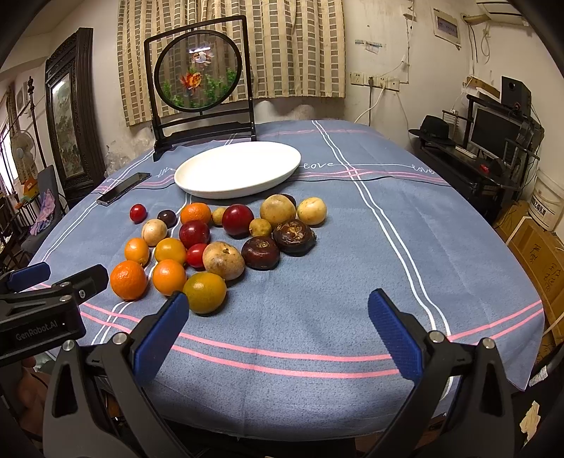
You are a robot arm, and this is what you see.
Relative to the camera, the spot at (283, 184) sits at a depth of 14.9 in.
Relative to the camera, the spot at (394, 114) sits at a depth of 44.8 in.
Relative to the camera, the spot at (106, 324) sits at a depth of 6.0 in.
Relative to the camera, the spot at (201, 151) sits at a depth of 23.1 in.
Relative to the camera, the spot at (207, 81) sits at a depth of 21.8 in.
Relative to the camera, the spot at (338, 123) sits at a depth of 28.8 in.
